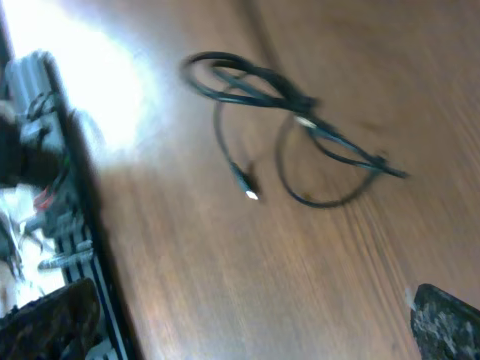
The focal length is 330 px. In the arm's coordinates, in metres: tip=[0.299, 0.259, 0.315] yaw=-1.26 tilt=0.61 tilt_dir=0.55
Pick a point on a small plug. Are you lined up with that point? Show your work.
Small plug: at (246, 183)
Going straight down, the gripper lands at: (301, 248)
Error right in the image ≈ -0.072 m
Error up in the image ≈ 0.086 m
Image right, in the arm's axes = (cos(yaw), sin(yaw)) = (cos(-1.26), sin(-1.26)) = (0.306, -0.952)
Image up, in the arm's axes = (-sin(yaw), cos(yaw)) = (0.952, 0.306)
Move = error right × image right + error up × image up = -0.072 × (0.306, -0.952) + 0.086 × (0.952, 0.306) = (0.060, 0.095) m
New position = tip + move = (0.299, 0.259) + (0.060, 0.095) = (0.359, 0.354) m
Distance to move = √(0.060² + 0.095²) = 0.112 m
Lined up (within 0.02 m)? 0.112 ≥ 0.02, so no
